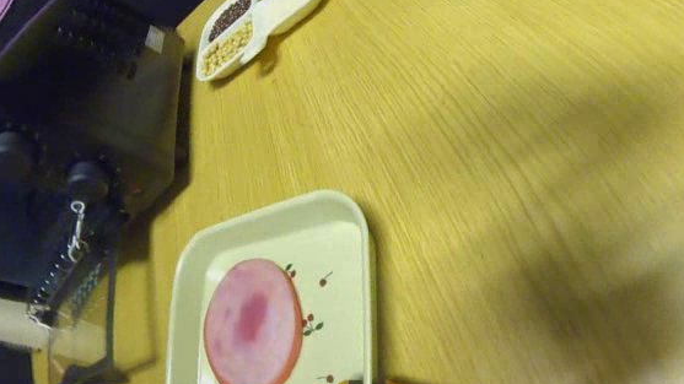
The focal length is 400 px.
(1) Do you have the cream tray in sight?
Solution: yes
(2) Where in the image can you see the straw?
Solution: I don't see a straw.
